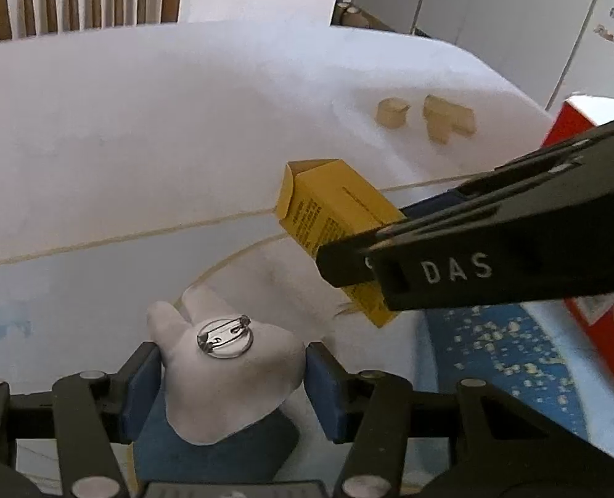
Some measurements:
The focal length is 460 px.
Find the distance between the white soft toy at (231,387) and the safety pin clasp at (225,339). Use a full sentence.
Taking depth into account, the white soft toy at (231,387) and the safety pin clasp at (225,339) are 0.6 in apart.
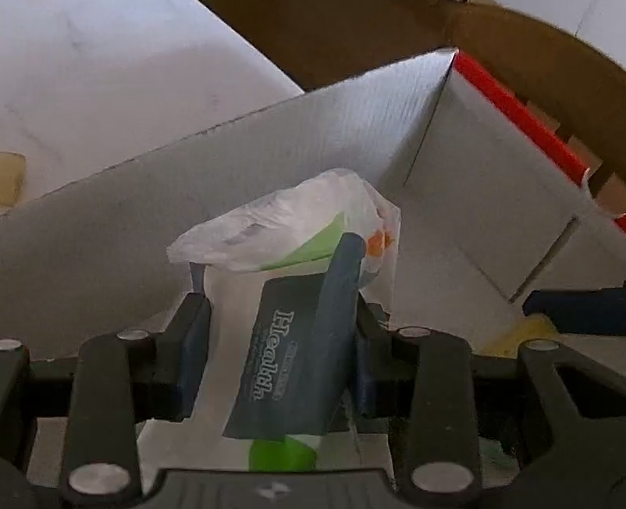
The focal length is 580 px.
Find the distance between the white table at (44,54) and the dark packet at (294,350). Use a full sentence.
Taking depth into account, the white table at (44,54) and the dark packet at (294,350) are 14.1 in apart.
